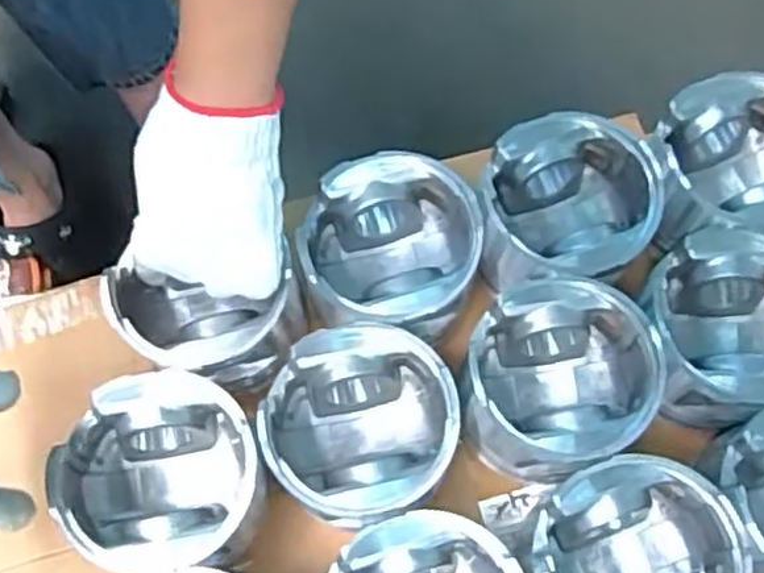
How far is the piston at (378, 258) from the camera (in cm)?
54.6
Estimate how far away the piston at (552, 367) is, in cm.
52.4
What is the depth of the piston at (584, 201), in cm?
55.5
